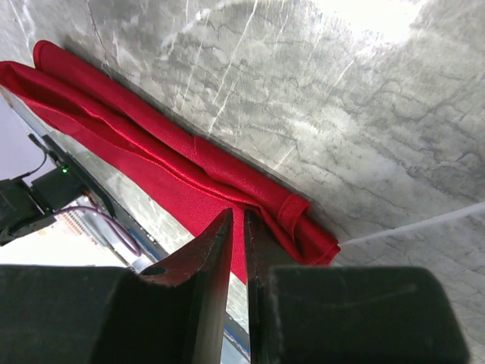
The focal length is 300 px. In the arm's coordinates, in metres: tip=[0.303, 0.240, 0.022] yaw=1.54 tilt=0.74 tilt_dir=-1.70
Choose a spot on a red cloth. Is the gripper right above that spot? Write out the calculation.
Red cloth: pixel (194, 180)
Spot straight below the gripper: (241, 214)
Offset right in the picture ≈ -0.027 m
Offset up in the picture ≈ 0.010 m
Picture right, in the arm's axes = (cos(yaw), sin(yaw)) = (cos(1.54), sin(1.54)) = (0.031, 1.000)
Picture up, in the arm's axes = (-sin(yaw), cos(yaw)) = (-1.000, 0.031)
Move = offset right · picture right + offset up · picture up = -0.027 · (0.031, 1.000) + 0.010 · (-1.000, 0.031) = (-0.011, -0.027) m
New position = tip + move = (0.303, 0.240) + (-0.011, -0.027) = (0.292, 0.213) m
Distance to move = √((-0.011)² + (-0.027)²) = 0.029 m
Lined up (within 0.02 m)? 0.029 ≥ 0.02, so no
